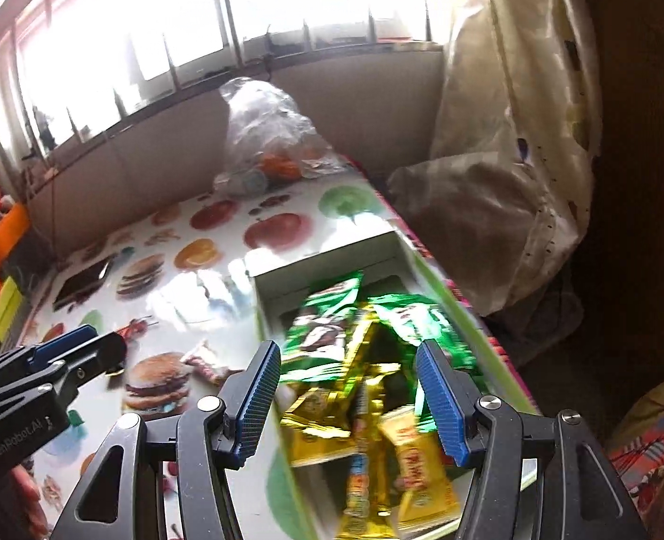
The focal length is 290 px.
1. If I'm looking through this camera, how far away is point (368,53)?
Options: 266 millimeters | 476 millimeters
476 millimeters
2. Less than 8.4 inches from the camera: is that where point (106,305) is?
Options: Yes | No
No
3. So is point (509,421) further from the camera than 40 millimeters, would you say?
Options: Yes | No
Yes
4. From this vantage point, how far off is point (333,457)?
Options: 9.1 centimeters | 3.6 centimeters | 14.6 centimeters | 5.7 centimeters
14.6 centimeters
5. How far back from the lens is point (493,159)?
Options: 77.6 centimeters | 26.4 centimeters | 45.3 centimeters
45.3 centimeters
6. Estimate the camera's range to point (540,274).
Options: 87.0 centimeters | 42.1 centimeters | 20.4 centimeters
42.1 centimeters
